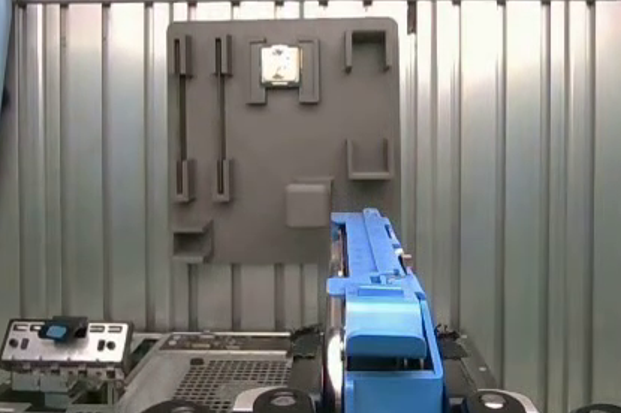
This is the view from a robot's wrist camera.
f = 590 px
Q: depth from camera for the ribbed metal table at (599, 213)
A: Around 20.8 inches
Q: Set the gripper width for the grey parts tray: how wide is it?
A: Around 8.1 inches
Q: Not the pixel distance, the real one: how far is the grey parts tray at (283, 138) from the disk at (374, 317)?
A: Around 15.8 inches
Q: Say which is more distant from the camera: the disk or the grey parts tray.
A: The grey parts tray
